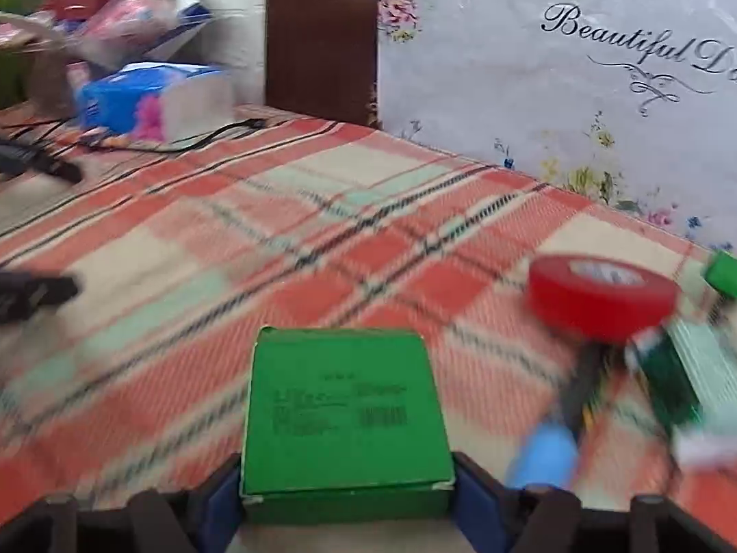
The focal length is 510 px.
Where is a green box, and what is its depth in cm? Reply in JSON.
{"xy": [345, 434], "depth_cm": 12.7}
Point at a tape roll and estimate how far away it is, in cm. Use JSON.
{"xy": [592, 298], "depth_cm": 18.0}
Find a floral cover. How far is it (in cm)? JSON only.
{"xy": [649, 54], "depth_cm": 26.2}
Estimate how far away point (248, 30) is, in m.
0.504
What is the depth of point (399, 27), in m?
0.373
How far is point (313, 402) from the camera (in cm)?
13.5
